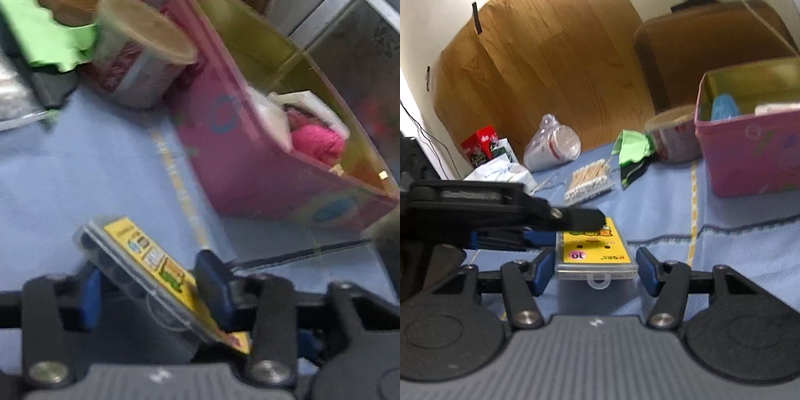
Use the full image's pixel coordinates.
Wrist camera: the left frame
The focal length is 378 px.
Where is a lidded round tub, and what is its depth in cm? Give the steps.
Pixel: (141, 63)
Endpoints: (95, 19), (169, 86)
Apparent size = √((169 − 95)² + (86 − 19)²) = 100 px
True size ≈ 7.4 cm
Distance from the camera = focal length × true size ÷ apparent size = 378 × 7.4 ÷ 100 = 28.0 cm
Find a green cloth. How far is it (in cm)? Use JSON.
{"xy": [30, 22], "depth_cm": 24.0}
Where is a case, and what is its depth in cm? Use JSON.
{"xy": [146, 265], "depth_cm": 13.8}
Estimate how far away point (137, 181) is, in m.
0.236
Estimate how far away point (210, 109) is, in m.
0.276
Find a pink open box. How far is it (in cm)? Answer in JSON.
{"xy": [253, 148], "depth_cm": 24.0}
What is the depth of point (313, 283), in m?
0.285
